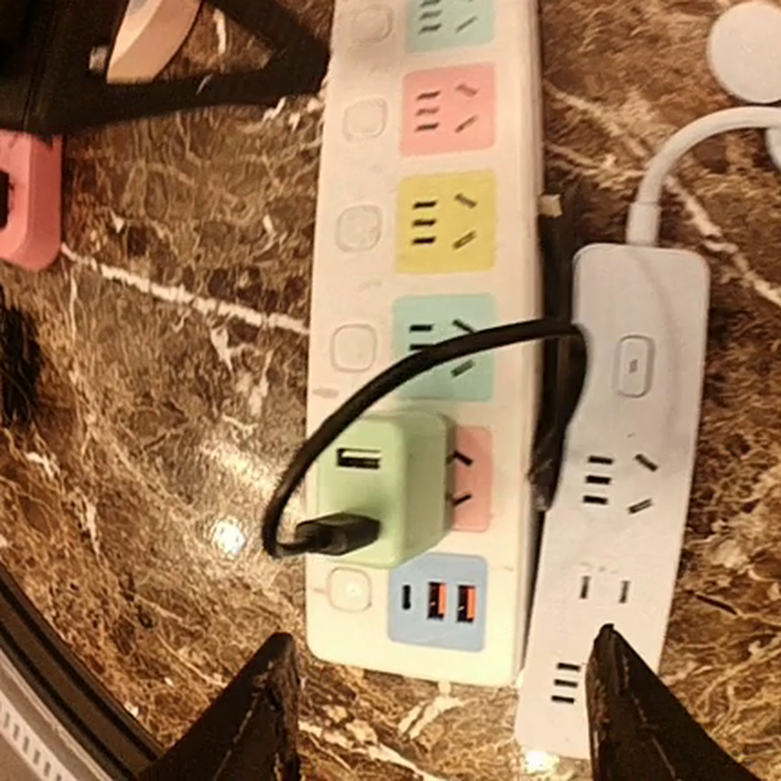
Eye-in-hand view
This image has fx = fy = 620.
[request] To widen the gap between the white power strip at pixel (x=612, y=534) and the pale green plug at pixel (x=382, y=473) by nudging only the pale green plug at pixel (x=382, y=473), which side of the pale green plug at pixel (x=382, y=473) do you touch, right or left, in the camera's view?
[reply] Right.
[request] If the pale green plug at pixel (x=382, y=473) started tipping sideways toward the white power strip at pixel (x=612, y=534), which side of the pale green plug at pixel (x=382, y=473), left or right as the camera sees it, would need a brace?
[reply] Right.
